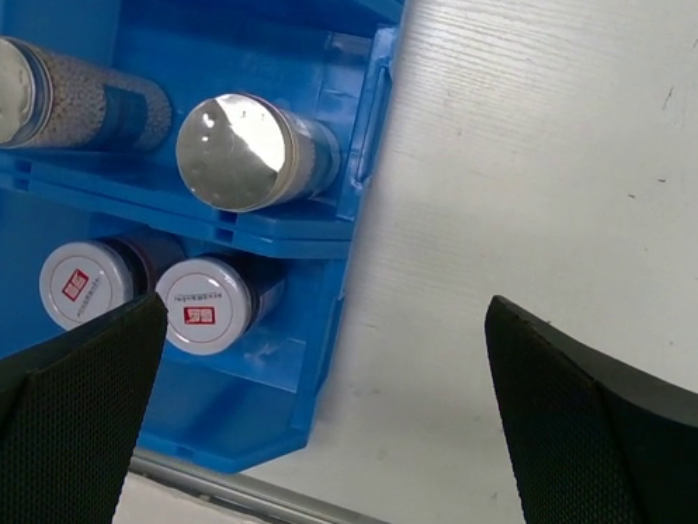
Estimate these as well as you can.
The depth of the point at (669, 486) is 2.6 in.
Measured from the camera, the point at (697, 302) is 15.2 in away.
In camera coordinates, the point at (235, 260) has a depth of 14.2 in.
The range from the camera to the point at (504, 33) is 14.9 in.
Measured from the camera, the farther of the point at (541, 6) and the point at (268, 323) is the point at (268, 323).
